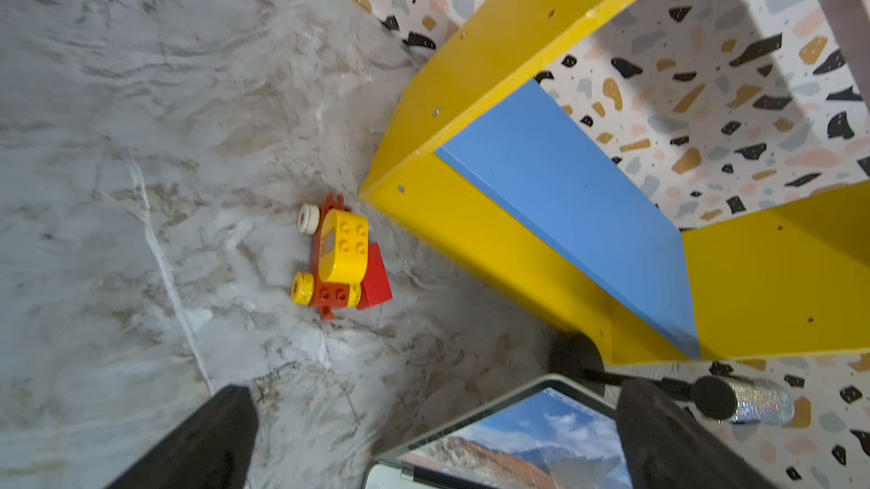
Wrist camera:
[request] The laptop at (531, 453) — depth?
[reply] 321 millimetres
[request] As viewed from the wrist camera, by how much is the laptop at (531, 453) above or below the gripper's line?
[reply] 245 millimetres down
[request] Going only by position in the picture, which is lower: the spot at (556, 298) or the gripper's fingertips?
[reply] The gripper's fingertips
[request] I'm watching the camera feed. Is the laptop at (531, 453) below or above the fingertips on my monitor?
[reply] Below
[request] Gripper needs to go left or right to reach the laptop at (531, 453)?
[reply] Right
